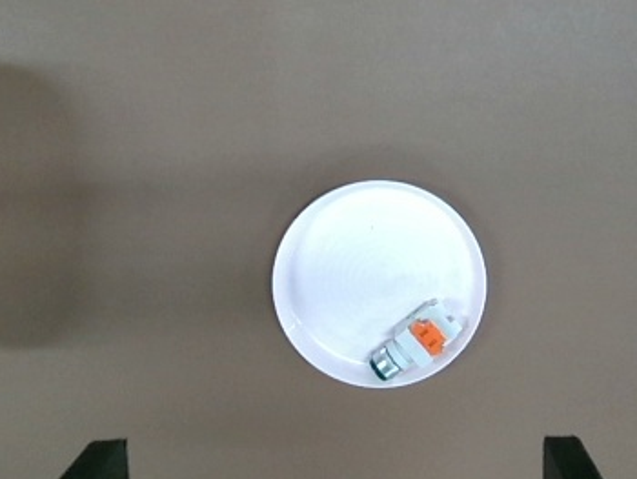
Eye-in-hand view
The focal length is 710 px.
Q1. How far off is the pink plate near 381,255 from whoever took this picture (cm)? Reply in plain English.
A1. Looks like 61.7 centimetres.

Q2. How far does the spot at pixel 299,186 lie from the point of view of this shot (cm)? Reply in plain English.
A2. I'd estimate 61.7 centimetres.

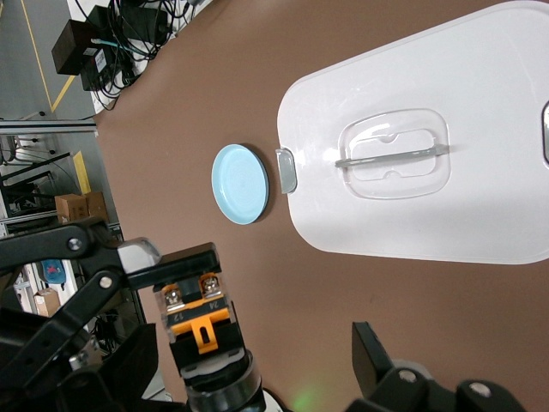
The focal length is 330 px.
Q3. How far off is the spot at pixel 272,47 from whoever took this picture (cm)? Reply in plain English.
A3. Looks like 63.7 centimetres.

Q4. How far does the switch near 202,322 lie from the point of view of this shot (cm)? Reply in plain English.
A4. I'd estimate 11.1 centimetres.

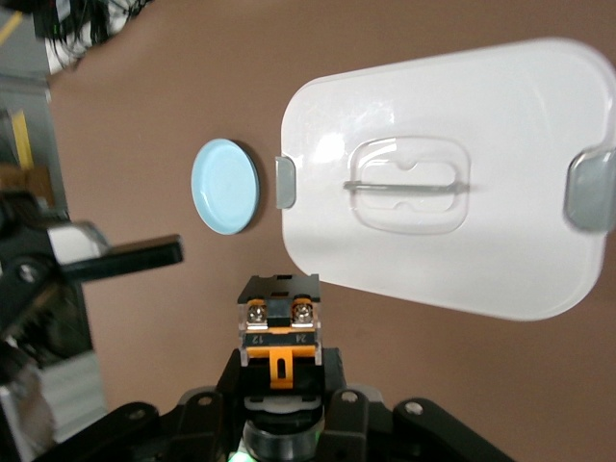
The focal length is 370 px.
Q5. How far off is the orange switch near 279,335 from whoever took this picture (cm)? Reply in plain English.
A5. Looks like 12.3 centimetres.

Q6. How far does the spot at pixel 369,266 lie from the point of view of this shot (cm)? Reply in plain English.
A6. I'd estimate 41.4 centimetres.

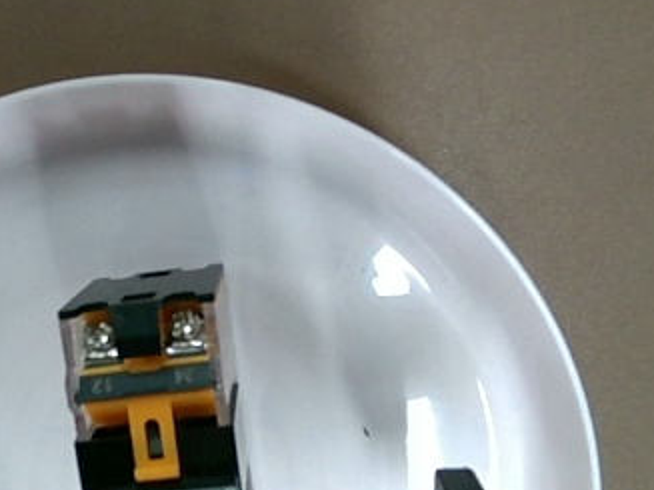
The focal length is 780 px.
Q7. How far off is the spot at pixel 575,29 from whoever took this picture (cm)? Reply in plain English.
A7. Looks like 17.0 centimetres.

Q8. How far does the spot at pixel 613,427 lie from the point of view of this shot (cm)? Reply in plain English.
A8. I'd estimate 18.4 centimetres.

